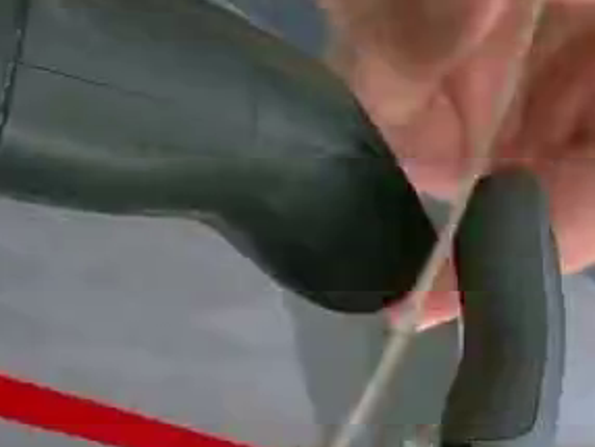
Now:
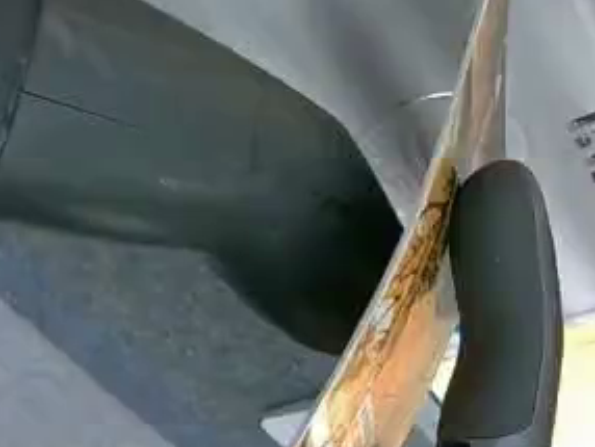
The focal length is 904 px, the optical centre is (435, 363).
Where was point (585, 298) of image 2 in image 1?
out of view
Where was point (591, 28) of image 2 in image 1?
out of view
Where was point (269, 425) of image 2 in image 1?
out of view
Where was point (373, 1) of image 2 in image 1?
out of view
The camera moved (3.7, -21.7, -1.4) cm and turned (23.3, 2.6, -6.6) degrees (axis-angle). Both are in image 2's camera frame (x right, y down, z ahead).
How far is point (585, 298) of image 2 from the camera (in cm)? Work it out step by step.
Same point in image 1: out of view, so can't triangulate
Depth by eye ≈ 18.1 cm
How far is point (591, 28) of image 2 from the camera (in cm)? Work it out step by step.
Same point in image 1: out of view, so can't triangulate
Depth by eye ≈ 14.4 cm
